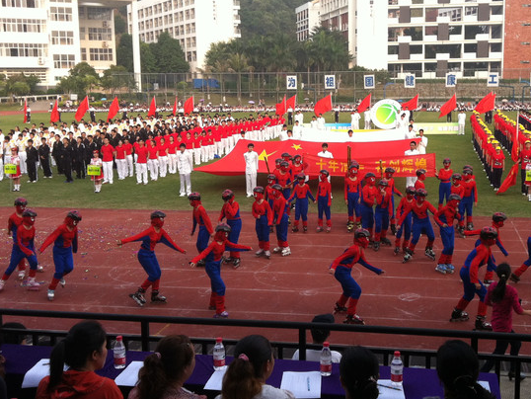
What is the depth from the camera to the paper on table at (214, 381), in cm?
449.2
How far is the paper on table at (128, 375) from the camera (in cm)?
471.5
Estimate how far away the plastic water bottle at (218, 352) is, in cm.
471.5
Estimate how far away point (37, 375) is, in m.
4.605
